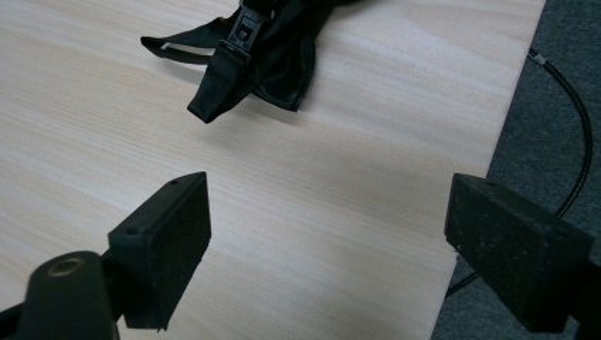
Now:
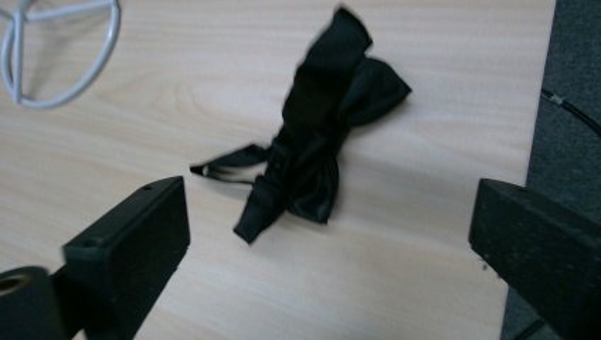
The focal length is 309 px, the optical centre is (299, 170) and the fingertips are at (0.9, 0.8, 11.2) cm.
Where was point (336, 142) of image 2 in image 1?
[316, 18]
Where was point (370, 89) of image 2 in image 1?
out of view
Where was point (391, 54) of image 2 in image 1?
out of view
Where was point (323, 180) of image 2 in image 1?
[297, 61]
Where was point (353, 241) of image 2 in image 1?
[325, 135]
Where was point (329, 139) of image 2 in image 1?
[308, 7]
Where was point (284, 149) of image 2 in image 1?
[253, 12]
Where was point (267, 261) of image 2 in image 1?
[226, 153]
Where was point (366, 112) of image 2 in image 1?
out of view
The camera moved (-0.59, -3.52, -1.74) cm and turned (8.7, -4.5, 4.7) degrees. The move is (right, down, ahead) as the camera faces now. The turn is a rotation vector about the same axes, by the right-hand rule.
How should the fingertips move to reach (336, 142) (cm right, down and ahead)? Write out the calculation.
Same point in image 1: (316, 18)
Lens distortion: small
With the camera's turn undone = (316, 18) rotated by (-8.7, 4.5, -4.7) degrees = (329, 70)
Shift in y = 70 - 142 = -72 px
Pixels from centre = 70 - 170 = -100 px
Depth = (focal length · move down - pixels from centre · move ahead) / shift = (309 · (-3.52) - (-100) · (-1.74)) / (-72) = (-1087.68 - 174) / (-72) = -1261.68 / (-72) = 17.5 cm
Right of the camera = (x - centre x) · depth / focal length = (336 - 299) · 17.5 / 309 = 2.1 cm
Down from the camera = (y - centre y) · depth / focal length = (142 - 170) · 17.5 / 309 = -1.6 cm
From the fingertips = (right, down, depth) - fingertips = (2.1, -1.6, 17.5) - (0.9, 0.8, 11.2) = (1.2, -2.4, 6.3) cm
Would the fingertips close on that exact spot? no
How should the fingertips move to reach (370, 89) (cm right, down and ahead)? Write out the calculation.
Same point in image 1: out of view, so can't triangulate
Depth by eye ≈ 16.9 cm
Right of the camera = (x - centre x) · depth / focal length = (370 - 299) · 16.9 / 309 = 3.9 cm
Down from the camera = (y - centre y) · depth / focal length = (89 - 170) · 16.9 / 309 = -4.4 cm
From the fingertips = (right, down, depth) - fingertips = (3.9, -4.4, 16.9) - (0.9, 0.8, 11.2) = (3.0, -5.2, 5.7) cm
Would the fingertips close on that exact spot? no
